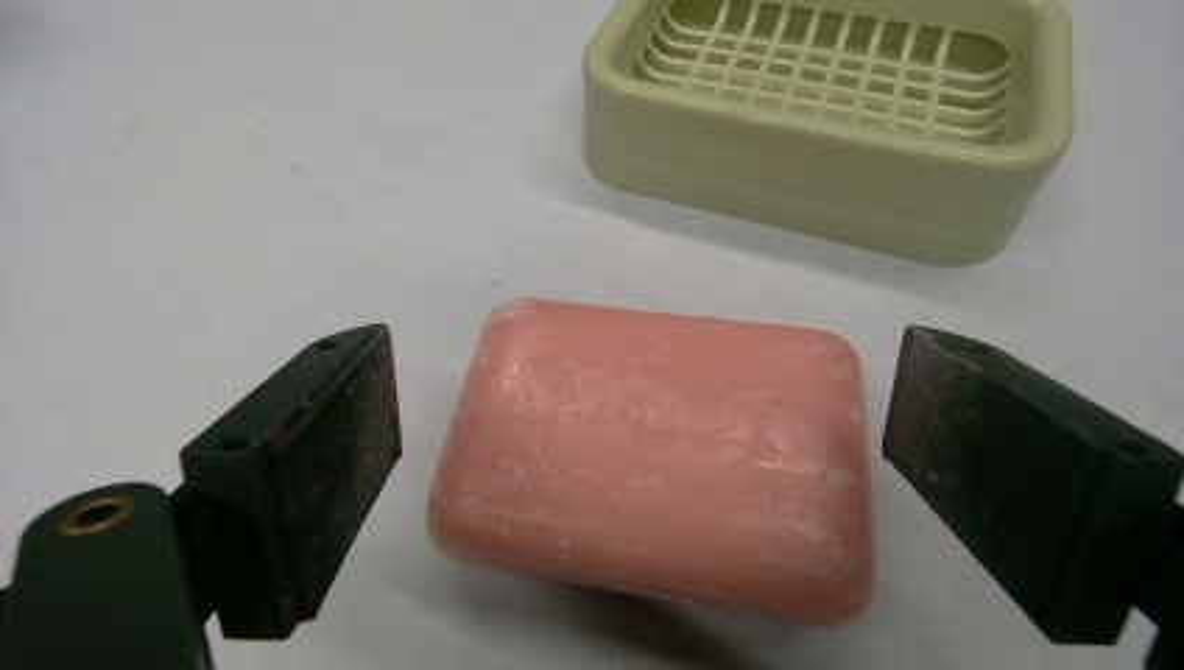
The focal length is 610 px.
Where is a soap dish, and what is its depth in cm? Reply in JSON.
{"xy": [811, 82], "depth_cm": 18.0}
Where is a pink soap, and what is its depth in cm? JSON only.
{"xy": [652, 470], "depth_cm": 10.3}
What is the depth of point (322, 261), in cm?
17.4
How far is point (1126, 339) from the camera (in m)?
0.144
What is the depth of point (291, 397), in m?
0.073
